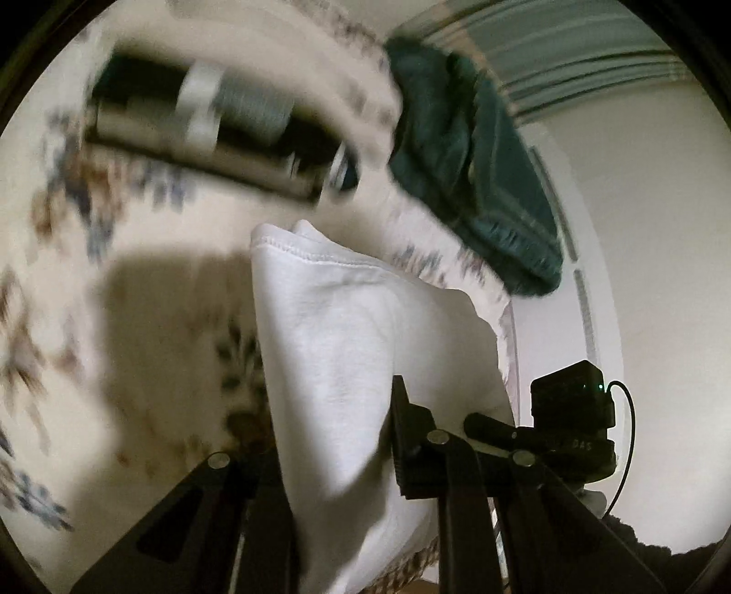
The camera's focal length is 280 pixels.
- Which one's further back, the spot at pixel [144, 187] or the spot at pixel [284, 189]? Reply in plain English.
- Of the two, the spot at pixel [144, 187] and the spot at pixel [284, 189], the farther is the spot at pixel [284, 189].
- Which one's further back, the spot at pixel [214, 257] or the spot at pixel [536, 230]? Reply in plain English.
- Of the two, the spot at pixel [214, 257] and the spot at pixel [536, 230], the farther is the spot at pixel [536, 230].
- Which one's further back, the spot at pixel [238, 206] or the spot at pixel [405, 316]? Reply in plain English.
- Of the two, the spot at pixel [238, 206] and the spot at pixel [405, 316], the farther is the spot at pixel [238, 206].
- Tell me the distance between the spot at pixel [584, 293] and the spot at pixel [536, 230]. Answer in centimeters. Reply in plain English.
- The real-world distance between the spot at pixel [584, 293] and the spot at pixel [536, 230] is approximately 47.0 centimetres.
- In this picture, how far from the camera is the spot at pixel [584, 293] (centimeters)? Reply in plain English.
- From the viewpoint of this photo, the spot at pixel [584, 293] is 90.5 centimetres away.
- The spot at pixel [238, 206] from the spot at pixel [214, 257], distance (centimeters)? Reply in plain English.
- The Euclidean distance from the spot at pixel [238, 206] to the spot at pixel [214, 257] measures 7.5 centimetres.
